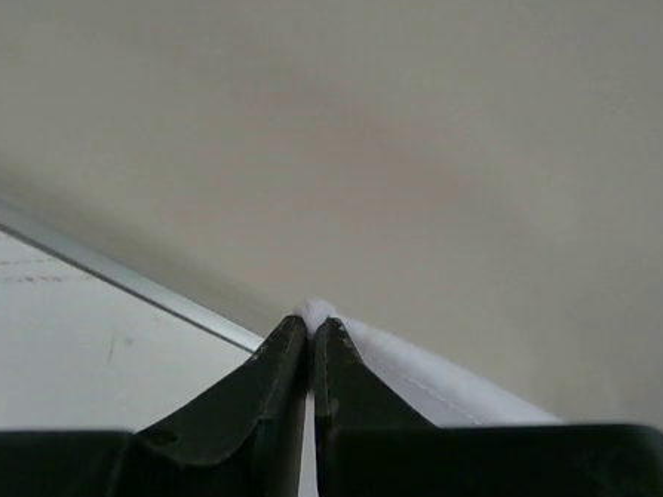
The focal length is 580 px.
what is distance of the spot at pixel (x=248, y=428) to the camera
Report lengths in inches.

Around 3.0 in.

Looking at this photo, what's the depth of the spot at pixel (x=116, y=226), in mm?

Around 540 mm.

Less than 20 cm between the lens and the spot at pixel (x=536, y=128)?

No.

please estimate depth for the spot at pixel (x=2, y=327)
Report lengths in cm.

Around 47.6 cm.

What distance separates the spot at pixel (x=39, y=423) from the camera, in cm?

Around 45.4 cm.

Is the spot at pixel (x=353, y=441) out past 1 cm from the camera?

Yes.

